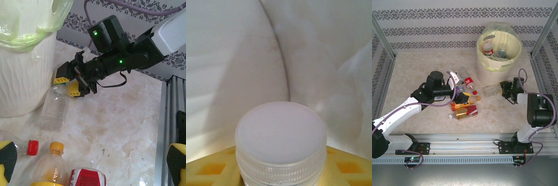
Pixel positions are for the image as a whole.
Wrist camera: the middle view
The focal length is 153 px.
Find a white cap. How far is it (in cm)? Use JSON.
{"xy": [281, 141], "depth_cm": 6.3}
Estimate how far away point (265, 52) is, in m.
0.103
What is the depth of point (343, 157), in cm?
7.3
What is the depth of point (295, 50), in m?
0.102
